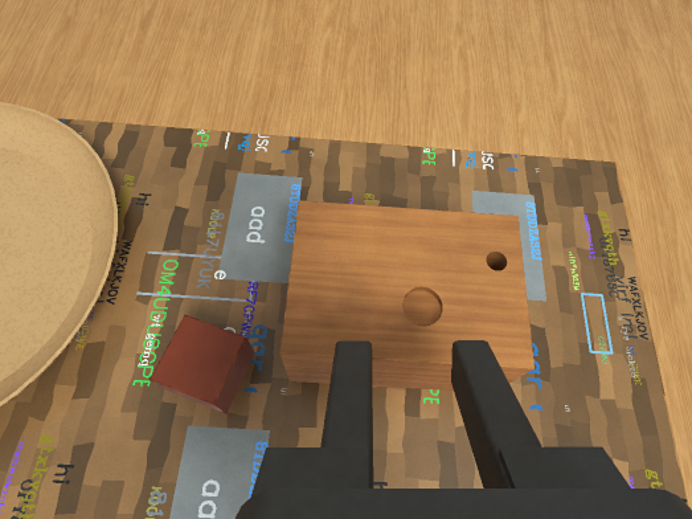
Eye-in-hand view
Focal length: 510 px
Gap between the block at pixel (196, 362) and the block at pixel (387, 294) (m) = 0.021
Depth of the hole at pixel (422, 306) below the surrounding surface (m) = 0.005
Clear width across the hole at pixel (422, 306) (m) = 0.018
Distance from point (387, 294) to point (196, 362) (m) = 0.097
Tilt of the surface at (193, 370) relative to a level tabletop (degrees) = 0
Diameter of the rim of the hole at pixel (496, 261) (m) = 0.010
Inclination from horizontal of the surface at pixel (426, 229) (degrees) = 0
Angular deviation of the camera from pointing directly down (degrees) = 23
